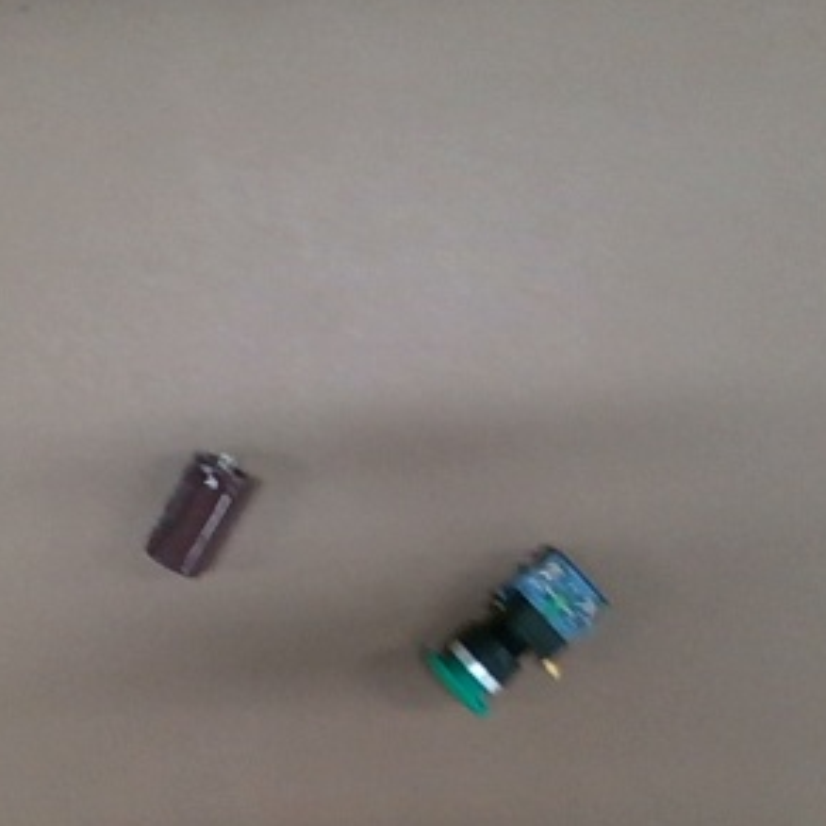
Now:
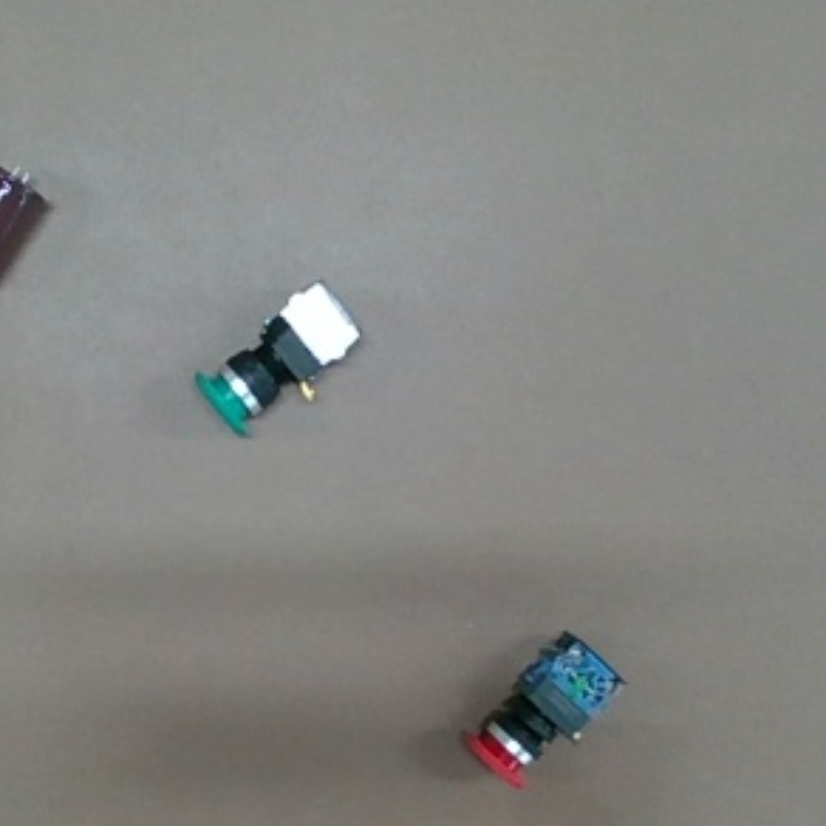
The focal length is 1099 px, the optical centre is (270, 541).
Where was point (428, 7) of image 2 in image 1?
[653, 238]
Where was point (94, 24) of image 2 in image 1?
[289, 291]
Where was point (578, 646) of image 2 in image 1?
out of view
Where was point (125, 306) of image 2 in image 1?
[342, 580]
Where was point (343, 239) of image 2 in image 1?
[573, 492]
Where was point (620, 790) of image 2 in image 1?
out of view
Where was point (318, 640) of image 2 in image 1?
out of view
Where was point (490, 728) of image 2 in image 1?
out of view
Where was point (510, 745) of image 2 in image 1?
out of view
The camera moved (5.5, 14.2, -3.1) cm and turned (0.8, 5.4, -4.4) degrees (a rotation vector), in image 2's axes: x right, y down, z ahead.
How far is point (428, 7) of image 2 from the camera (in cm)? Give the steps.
In image 1: (653, 238)
Lens distortion: small
Without the rotation = (653, 238) rotated by (-0.8, -5.4, 4.4) degrees = (560, 288)
Parallax in y = 288 - 7 = 281 px
Pixels from centre = 288 - 541 = -253 px
Depth = (focal length · move down - pixels from centre · move ahead) / parallax = (1099 · 14.2 - (-253) · (-3.1)) / 281 = (15605.8 - 784.3) / 281 = 14821.5 / 281 = 52.7 cm
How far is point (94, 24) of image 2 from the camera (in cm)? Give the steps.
In image 1: (289, 291)
Lens distortion: small
Without the rotation = (289, 291) rotated by (-0.8, -5.4, 4.4) degrees = (204, 305)
Parallax in y = 305 - 24 = 281 px
Pixels from centre = 305 - 541 = -236 px
Depth = (focal length · move down - pixels from centre · move ahead) / parallax = (1099 · 14.2 - (-236) · (-3.1)) / 281 = (15605.8 - 731.6) / 281 = 14874.2 / 281 = 52.9 cm
